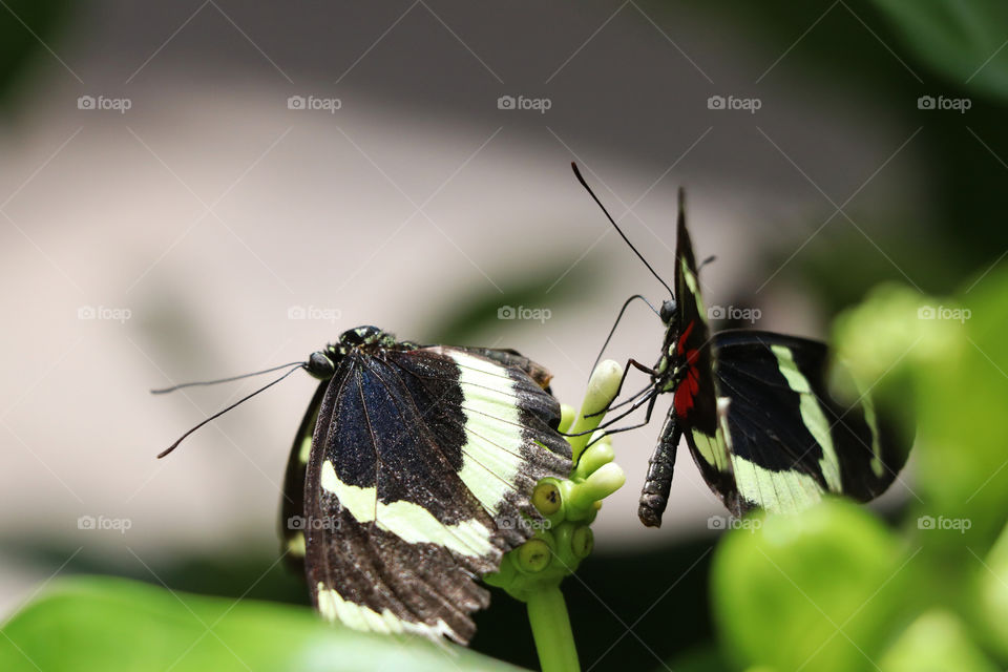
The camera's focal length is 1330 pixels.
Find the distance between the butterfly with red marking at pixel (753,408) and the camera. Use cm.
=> It's 19.5 centimetres away.
